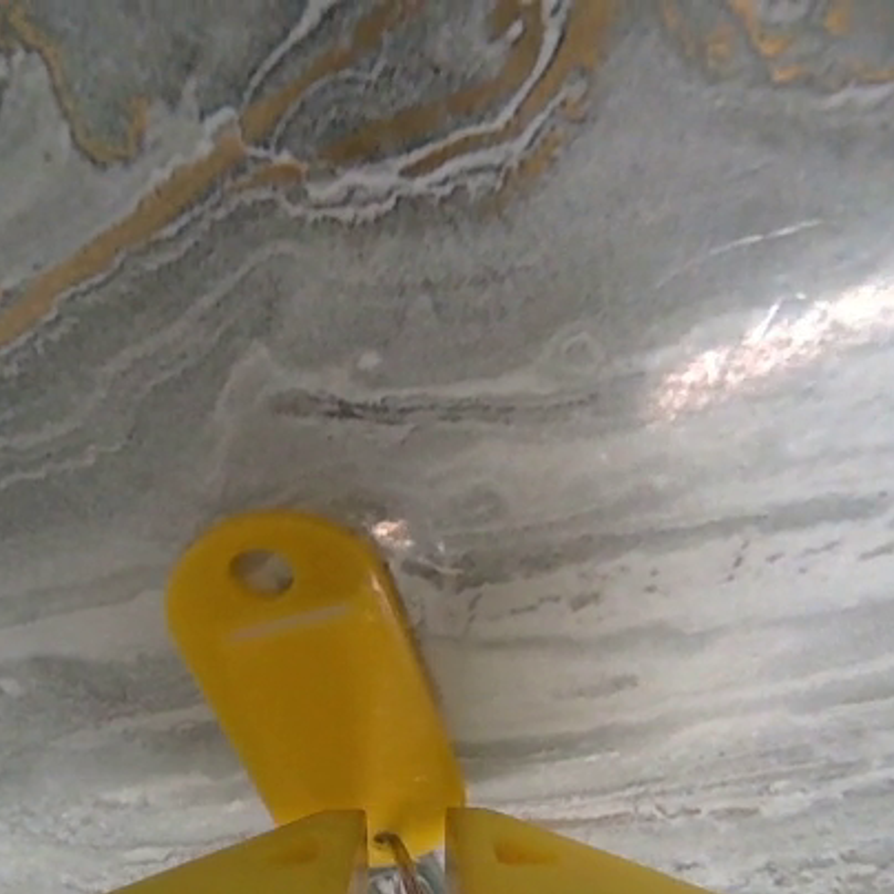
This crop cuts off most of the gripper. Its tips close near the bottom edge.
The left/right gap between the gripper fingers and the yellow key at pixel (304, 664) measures 10 millimeters to the left.
